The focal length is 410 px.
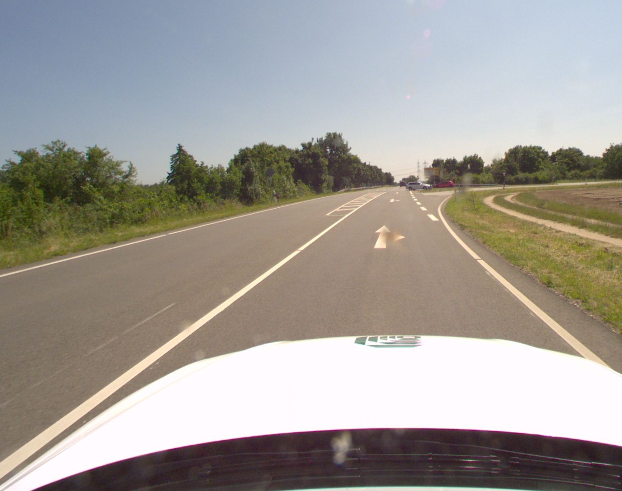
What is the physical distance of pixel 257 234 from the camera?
12.9m

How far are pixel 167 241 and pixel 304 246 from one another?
4.30m

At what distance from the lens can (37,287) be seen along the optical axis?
714 centimetres

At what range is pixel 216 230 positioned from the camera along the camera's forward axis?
14472 millimetres

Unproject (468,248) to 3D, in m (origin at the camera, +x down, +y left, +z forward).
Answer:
(0.10, -3.59, 8.86)

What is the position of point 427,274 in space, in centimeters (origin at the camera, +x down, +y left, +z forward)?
(47, -192, 651)

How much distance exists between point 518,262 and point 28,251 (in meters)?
11.6

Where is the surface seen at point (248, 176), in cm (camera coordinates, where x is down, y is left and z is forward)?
(-583, 499, 3526)

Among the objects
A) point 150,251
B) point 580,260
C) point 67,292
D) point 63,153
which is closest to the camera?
point 67,292

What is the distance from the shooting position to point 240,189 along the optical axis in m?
35.4

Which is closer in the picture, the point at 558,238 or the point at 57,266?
the point at 57,266

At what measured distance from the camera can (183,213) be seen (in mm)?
23653

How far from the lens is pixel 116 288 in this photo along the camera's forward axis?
22.1ft

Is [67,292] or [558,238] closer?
[67,292]

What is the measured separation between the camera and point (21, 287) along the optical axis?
24.1ft

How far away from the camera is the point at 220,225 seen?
16181mm

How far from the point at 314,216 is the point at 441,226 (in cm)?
662

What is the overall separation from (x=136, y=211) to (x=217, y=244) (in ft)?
41.6

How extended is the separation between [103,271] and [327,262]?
12.9 feet

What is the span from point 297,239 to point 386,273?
15.5 ft

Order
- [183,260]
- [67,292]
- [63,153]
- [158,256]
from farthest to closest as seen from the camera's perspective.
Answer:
1. [63,153]
2. [158,256]
3. [183,260]
4. [67,292]

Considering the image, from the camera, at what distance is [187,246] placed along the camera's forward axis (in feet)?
35.9

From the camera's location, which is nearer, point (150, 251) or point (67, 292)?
point (67, 292)
